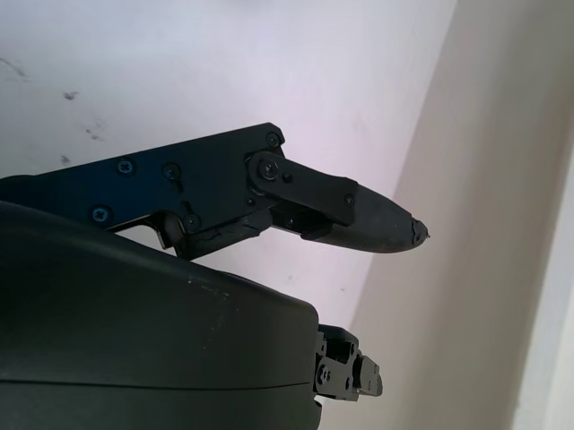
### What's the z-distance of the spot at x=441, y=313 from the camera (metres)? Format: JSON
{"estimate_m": 0.521}

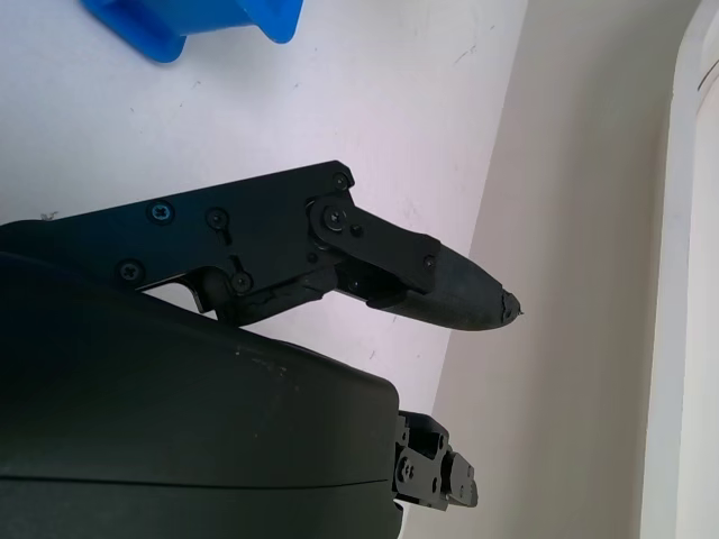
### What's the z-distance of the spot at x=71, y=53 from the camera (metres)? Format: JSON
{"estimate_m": 0.175}

